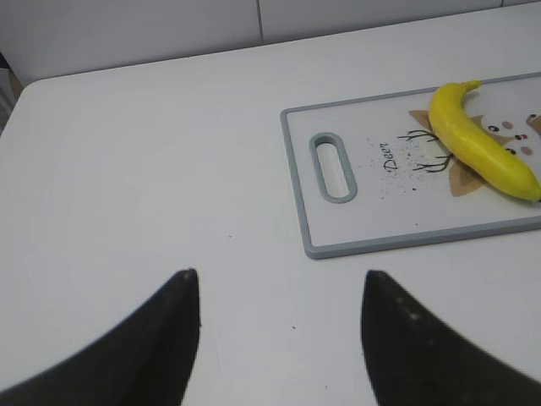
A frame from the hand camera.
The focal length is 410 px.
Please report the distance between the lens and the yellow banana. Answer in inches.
17.0 inches
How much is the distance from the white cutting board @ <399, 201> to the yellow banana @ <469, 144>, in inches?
3.7 inches
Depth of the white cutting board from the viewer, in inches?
16.9 inches
